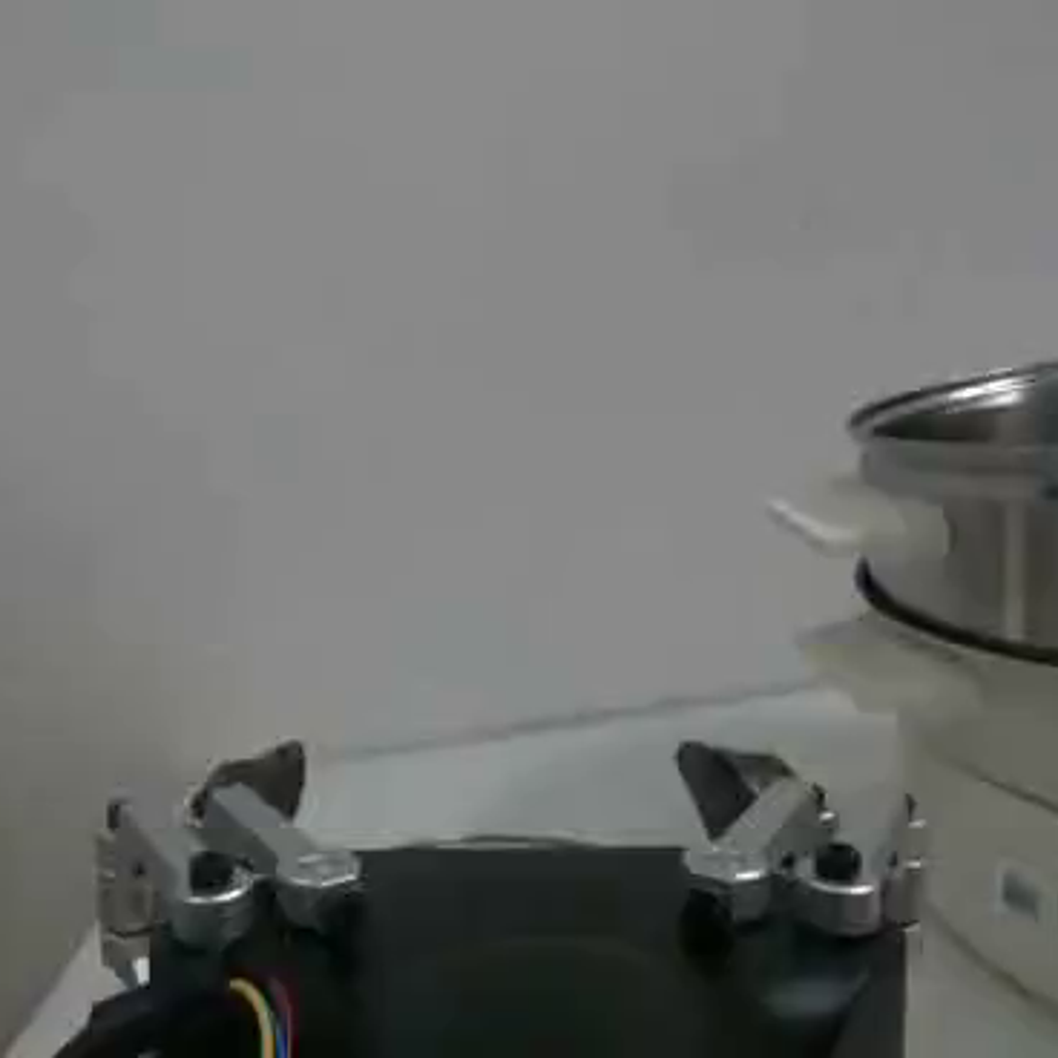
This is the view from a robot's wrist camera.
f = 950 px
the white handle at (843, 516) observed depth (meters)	0.364
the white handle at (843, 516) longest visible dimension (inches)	2.6
